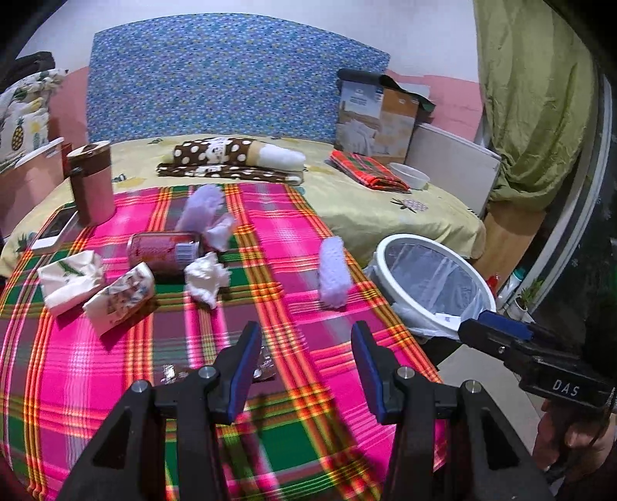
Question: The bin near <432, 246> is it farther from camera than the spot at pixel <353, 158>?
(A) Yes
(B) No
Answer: (B) No

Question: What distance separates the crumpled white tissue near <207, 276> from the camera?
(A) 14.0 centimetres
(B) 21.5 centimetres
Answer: (B) 21.5 centimetres

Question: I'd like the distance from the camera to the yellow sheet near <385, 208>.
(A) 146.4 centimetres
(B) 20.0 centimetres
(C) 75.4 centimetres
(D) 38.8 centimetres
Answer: (C) 75.4 centimetres

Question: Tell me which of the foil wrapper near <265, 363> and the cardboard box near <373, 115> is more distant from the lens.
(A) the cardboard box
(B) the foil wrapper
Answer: (A) the cardboard box

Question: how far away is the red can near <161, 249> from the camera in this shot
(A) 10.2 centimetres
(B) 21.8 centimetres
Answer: (B) 21.8 centimetres

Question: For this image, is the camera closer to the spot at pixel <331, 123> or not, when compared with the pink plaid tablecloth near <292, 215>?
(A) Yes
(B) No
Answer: (B) No

